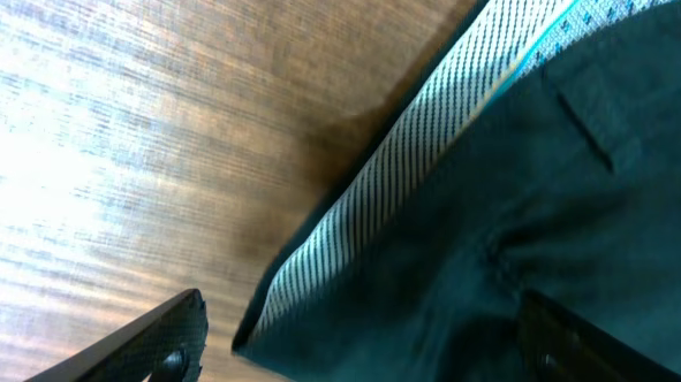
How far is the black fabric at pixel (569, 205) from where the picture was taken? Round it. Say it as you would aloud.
Five inches.

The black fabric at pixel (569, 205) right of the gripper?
Yes.

